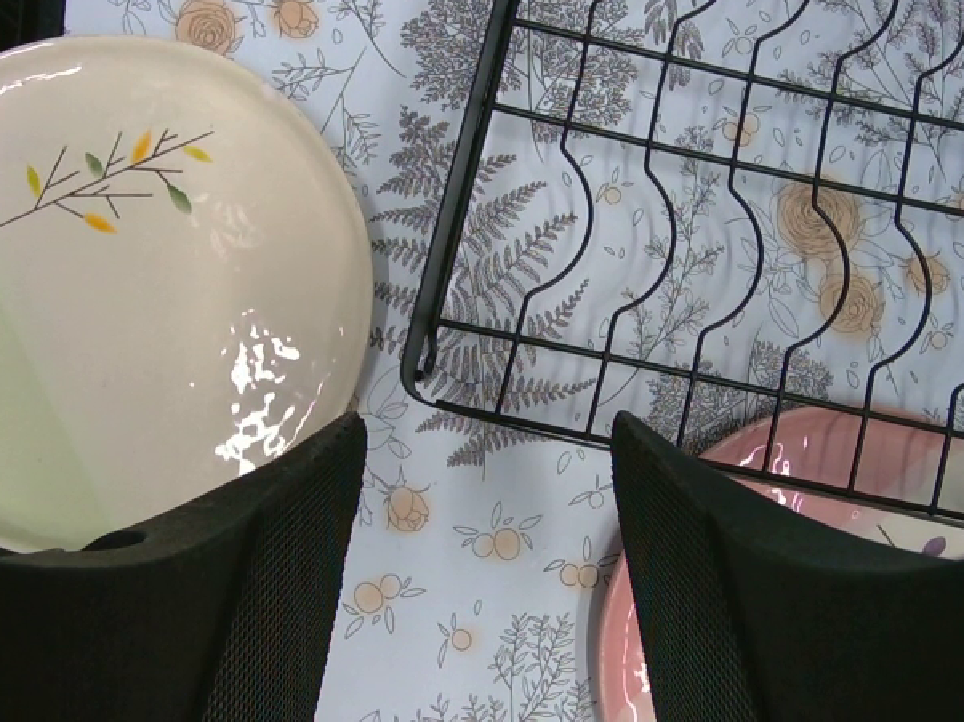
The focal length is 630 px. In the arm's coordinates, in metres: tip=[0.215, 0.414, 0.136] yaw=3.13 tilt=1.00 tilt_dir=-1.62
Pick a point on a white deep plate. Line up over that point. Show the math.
White deep plate: at (176, 285)
Spot straight below the gripper: (475, 425)
Gap right in the picture ≈ -0.124 m
Gap up in the picture ≈ 0.058 m
Picture right, in the arm's axes = (cos(yaw), sin(yaw)) = (cos(3.13), sin(3.13)) = (-1.000, 0.012)
Picture up, in the arm's axes = (-sin(yaw), cos(yaw)) = (-0.012, -1.000)
Move = gap right × picture right + gap up × picture up = -0.124 × (-1.000, 0.012) + 0.058 × (-0.012, -1.000) = (0.123, -0.059) m
New position = tip + move = (0.215, 0.414) + (0.123, -0.059) = (0.338, 0.355) m
Distance to move = √(0.123² + (-0.059)²) = 0.136 m
Lined up to begin with (within 0.02 m)? 0.136 ≥ 0.02, so no
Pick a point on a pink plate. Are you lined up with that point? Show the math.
Pink plate: at (814, 445)
Spot straight below the gripper: (475, 425)
Gap right in the picture ≈ 0.139 m
Gap up in the picture ≈ -0.008 m
Picture right, in the arm's axes = (cos(yaw), sin(yaw)) = (cos(3.13), sin(3.13)) = (-1.000, 0.012)
Picture up, in the arm's axes = (-sin(yaw), cos(yaw)) = (-0.012, -1.000)
Move = gap right × picture right + gap up × picture up = 0.139 × (-1.000, 0.012) + (-0.008) × (-0.012, -1.000) = (-0.139, 0.010) m
New position = tip + move = (0.215, 0.414) + (-0.139, 0.010) = (0.076, 0.424) m
Distance to move = √((-0.139)² + 0.010²) = 0.139 m
Lined up (within 0.02 m)? 0.139 ≥ 0.02, so no
